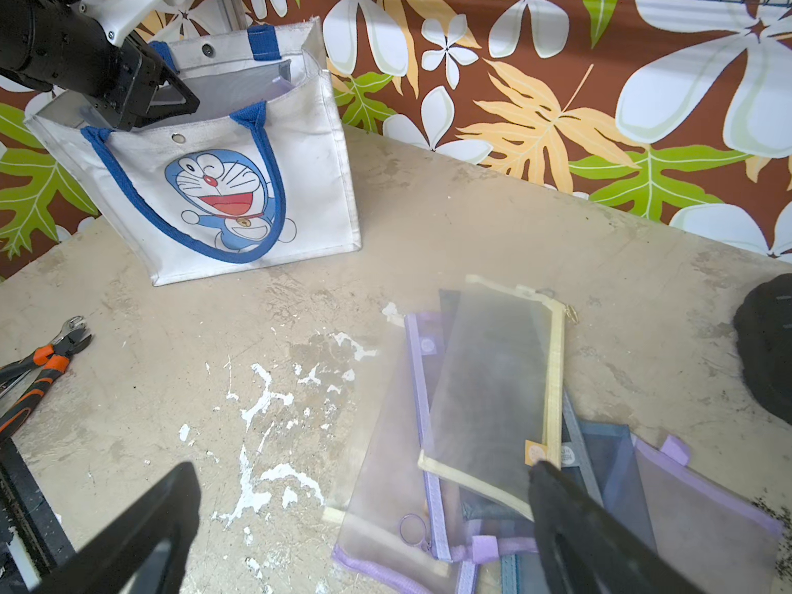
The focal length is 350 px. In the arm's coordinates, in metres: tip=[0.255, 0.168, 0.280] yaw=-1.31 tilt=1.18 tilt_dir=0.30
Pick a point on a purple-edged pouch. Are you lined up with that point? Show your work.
Purple-edged pouch: pixel (383, 458)
Where the gripper would land if lowered vertically: (393, 564)
Offset right in the picture ≈ -0.006 m
Offset up in the picture ≈ 0.079 m
Picture right, in the arm's axes = (cos(yaw), sin(yaw)) = (cos(-1.31), sin(-1.31)) = (0.258, -0.966)
Picture up, in the arm's axes = (-sin(yaw), cos(yaw)) = (0.966, 0.258)
Move = offset right × picture right + offset up × picture up = -0.006 × (0.258, -0.966) + 0.079 × (0.966, 0.258) = (0.075, 0.026) m
Goal = tip + move = (0.255, 0.168) + (0.075, 0.026) = (0.330, 0.194) m
Length of the move = √(0.075² + 0.026²) = 0.079 m
Lined up (within 0.02 m)? 0.079 ≥ 0.02, so no
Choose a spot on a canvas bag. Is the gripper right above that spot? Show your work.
Canvas bag: pixel (314, 192)
Where the gripper would land if lowered vertically: (393, 564)
Offset right in the picture ≈ -0.079 m
Offset up in the picture ≈ 0.349 m
Picture right, in the arm's axes = (cos(yaw), sin(yaw)) = (cos(-1.31), sin(-1.31)) = (0.258, -0.966)
Picture up, in the arm's axes = (-sin(yaw), cos(yaw)) = (0.966, 0.258)
Move = offset right × picture right + offset up × picture up = -0.079 × (0.258, -0.966) + 0.349 × (0.966, 0.258) = (0.317, 0.166) m
Goal = tip + move = (0.255, 0.168) + (0.317, 0.166) = (0.572, 0.334) m
Length of the move = √(0.317² + 0.166²) = 0.358 m
Lined up (within 0.02 m)? 0.358 ≥ 0.02, so no
